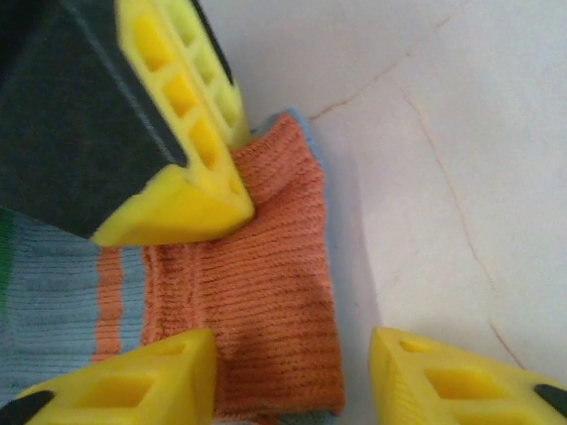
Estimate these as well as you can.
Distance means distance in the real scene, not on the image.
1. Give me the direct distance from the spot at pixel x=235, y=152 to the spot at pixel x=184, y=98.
27 mm
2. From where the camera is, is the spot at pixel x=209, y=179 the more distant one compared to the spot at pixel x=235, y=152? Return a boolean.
False
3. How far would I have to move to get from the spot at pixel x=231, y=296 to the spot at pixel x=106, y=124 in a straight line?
58 mm
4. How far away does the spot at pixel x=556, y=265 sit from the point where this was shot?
89 mm
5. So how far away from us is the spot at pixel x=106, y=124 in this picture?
69 mm
